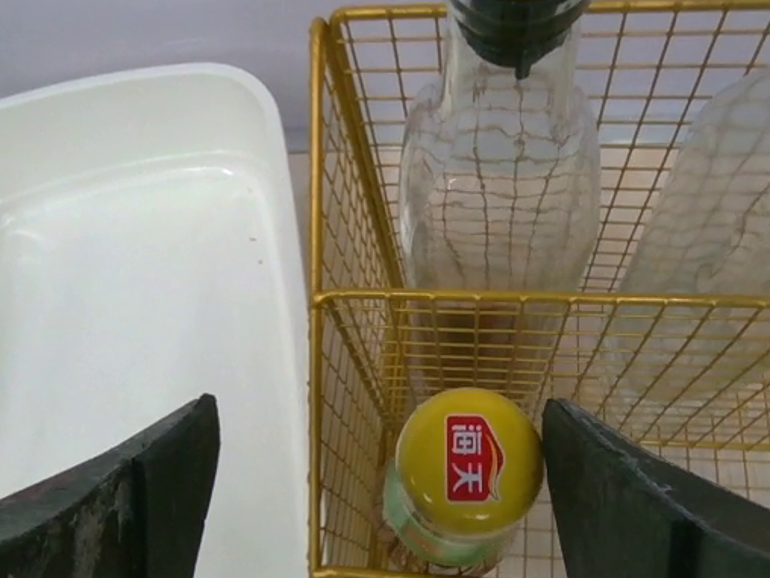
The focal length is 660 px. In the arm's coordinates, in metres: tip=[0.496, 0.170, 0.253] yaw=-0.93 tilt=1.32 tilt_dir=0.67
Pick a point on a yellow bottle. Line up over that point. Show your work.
Yellow bottle: at (466, 468)
Going straight down, the gripper lands at: (444, 543)
Gap right in the picture ≈ 0.019 m
Gap up in the picture ≈ -0.014 m (measured parallel to the ground, though from here the point appears above the landing spot)
Picture right, in the arm's axes = (cos(yaw), sin(yaw)) = (cos(-0.93), sin(-0.93)) = (0.598, -0.802)
Picture up, in the arm's axes = (-sin(yaw), cos(yaw)) = (0.802, 0.598)
Move = gap right × picture right + gap up × picture up = 0.019 × (0.598, -0.802) + (-0.014) × (0.802, 0.598) = (0.000, -0.024) m
Target = tip + move = (0.496, 0.170) + (0.000, -0.024) = (0.496, 0.146) m
Length of the move = √(0.000² + (-0.024)²) = 0.024 m
Lined up to begin with (within 0.02 m)? 0.024 ≥ 0.02, so no
